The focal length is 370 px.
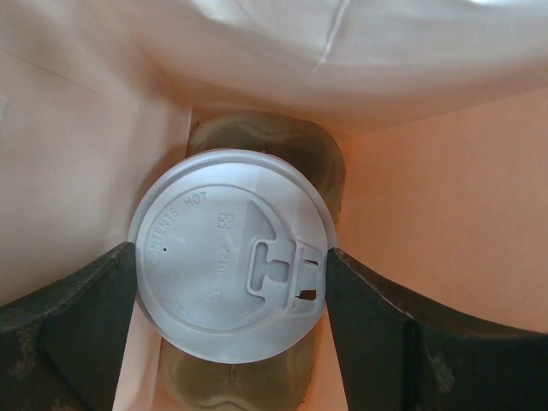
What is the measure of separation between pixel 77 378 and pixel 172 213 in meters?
0.068

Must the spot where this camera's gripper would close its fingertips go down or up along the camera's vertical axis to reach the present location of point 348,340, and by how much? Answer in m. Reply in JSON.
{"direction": "down", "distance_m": 0.022}

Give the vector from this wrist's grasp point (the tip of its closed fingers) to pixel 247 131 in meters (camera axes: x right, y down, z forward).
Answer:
(0.004, -0.056, 0.033)

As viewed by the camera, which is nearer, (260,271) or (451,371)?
(451,371)

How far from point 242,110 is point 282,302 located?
93mm

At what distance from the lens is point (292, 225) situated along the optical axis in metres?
0.142

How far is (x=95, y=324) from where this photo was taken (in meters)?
0.097

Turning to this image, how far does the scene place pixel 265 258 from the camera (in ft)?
0.468

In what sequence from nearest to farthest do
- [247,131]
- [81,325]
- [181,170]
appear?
[81,325] < [181,170] < [247,131]

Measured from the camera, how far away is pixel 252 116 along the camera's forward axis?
0.592 feet

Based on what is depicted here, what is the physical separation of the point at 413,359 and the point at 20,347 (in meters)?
0.075

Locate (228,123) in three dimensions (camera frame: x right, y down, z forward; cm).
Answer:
(-2.3, -4.0, 18.0)

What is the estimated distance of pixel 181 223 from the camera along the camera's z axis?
14.0 centimetres

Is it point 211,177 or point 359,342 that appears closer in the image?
point 359,342

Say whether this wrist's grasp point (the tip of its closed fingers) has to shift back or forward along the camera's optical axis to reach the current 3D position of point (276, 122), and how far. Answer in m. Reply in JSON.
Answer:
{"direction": "forward", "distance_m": 0.034}

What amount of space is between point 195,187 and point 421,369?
0.097 m

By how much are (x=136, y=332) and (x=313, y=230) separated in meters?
0.086

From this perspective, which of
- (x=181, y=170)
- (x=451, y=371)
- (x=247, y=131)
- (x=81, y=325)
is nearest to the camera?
(x=451, y=371)

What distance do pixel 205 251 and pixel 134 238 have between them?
28 mm

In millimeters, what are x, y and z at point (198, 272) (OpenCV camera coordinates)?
(-30, 26, 141)

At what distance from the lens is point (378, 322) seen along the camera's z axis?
0.094 meters

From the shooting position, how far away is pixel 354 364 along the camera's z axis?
0.366 ft

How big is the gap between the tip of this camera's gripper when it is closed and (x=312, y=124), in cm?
7.8

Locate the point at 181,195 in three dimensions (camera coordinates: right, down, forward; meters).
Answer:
(-0.036, -0.004, 0.140)

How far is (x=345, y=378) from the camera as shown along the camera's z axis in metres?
0.121

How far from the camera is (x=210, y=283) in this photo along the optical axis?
5.58 inches

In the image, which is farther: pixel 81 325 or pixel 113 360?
pixel 113 360
